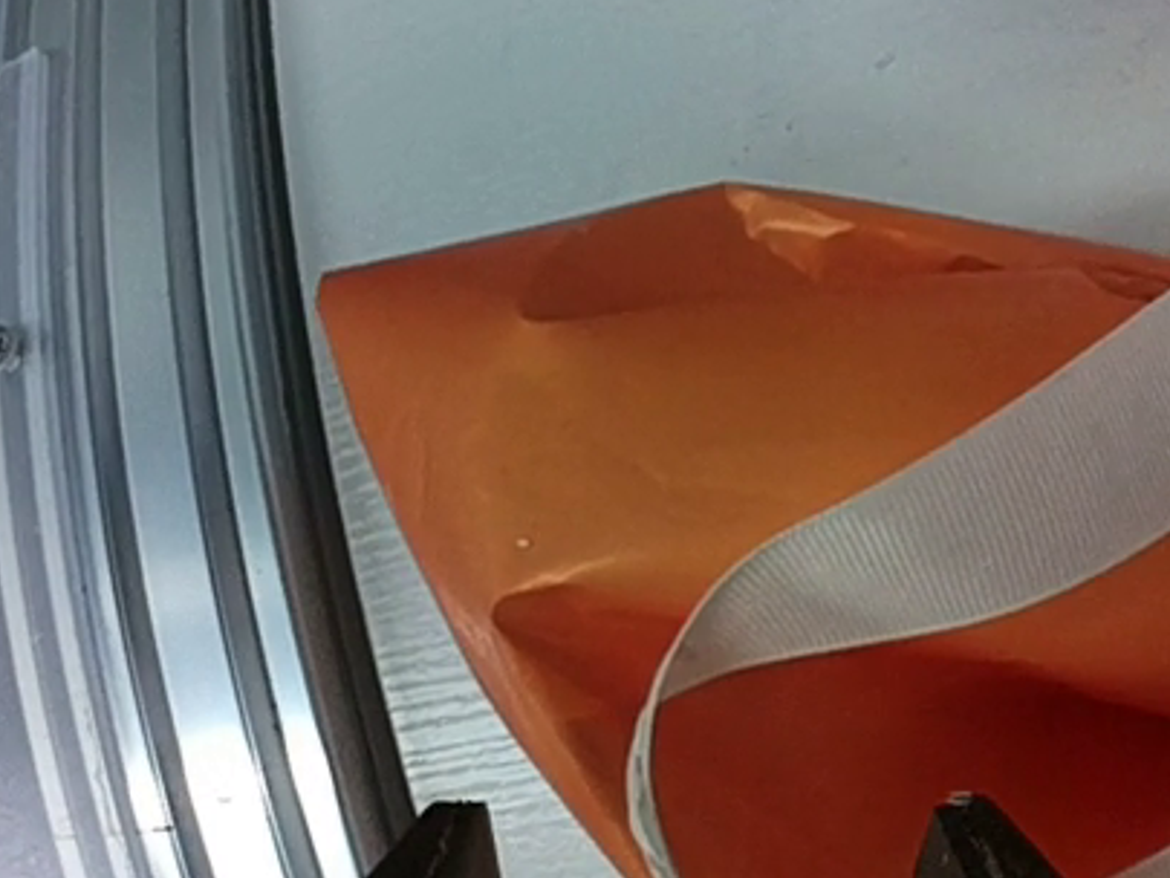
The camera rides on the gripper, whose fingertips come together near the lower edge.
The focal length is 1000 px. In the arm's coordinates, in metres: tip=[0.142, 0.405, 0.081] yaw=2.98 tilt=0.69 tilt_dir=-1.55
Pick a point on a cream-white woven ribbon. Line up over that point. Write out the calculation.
Cream-white woven ribbon: at (1102, 492)
Spot straight below the gripper: (750, 797)
Error right in the image ≈ 0.042 m
Error up in the image ≈ 0.036 m
Image right, in the arm's axes = (cos(yaw), sin(yaw)) = (cos(2.98), sin(2.98)) = (-0.987, 0.161)
Image up, in the arm's axes = (-sin(yaw), cos(yaw)) = (-0.161, -0.987)
Move = error right × image right + error up × image up = 0.042 × (-0.987, 0.161) + 0.036 × (-0.161, -0.987) = (-0.047, -0.029) m
Target = tip + move = (0.142, 0.405) + (-0.047, -0.029) = (0.095, 0.376) m
Distance to move = √((-0.047)² + (-0.029)²) = 0.055 m
Lined up to begin with (within 0.02 m)? 0.055 ≥ 0.02, so no
